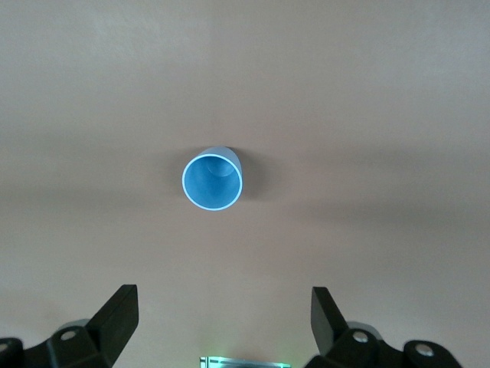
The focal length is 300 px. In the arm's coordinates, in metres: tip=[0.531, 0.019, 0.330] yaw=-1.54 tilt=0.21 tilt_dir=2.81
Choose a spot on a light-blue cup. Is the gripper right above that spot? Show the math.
Light-blue cup: at (211, 176)
Spot straight below the gripper: (253, 159)
Gap right in the picture ≈ -0.067 m
Gap up in the picture ≈ -0.026 m
Picture right, in the arm's axes = (cos(yaw), sin(yaw)) = (cos(-1.54), sin(-1.54)) = (0.031, -1.000)
Picture up, in the arm's axes = (-sin(yaw), cos(yaw)) = (1.000, 0.031)
Move = gap right · picture right + gap up · picture up = -0.067 · (0.031, -1.000) + (-0.026) · (1.000, 0.031) = (-0.028, 0.066) m
Goal = tip + move = (0.531, 0.019) + (-0.028, 0.066) = (0.503, 0.085) m
Length of the move = √((-0.028)² + 0.066²) = 0.072 m
Lined up (within 0.02 m)? 0.072 ≥ 0.02, so no
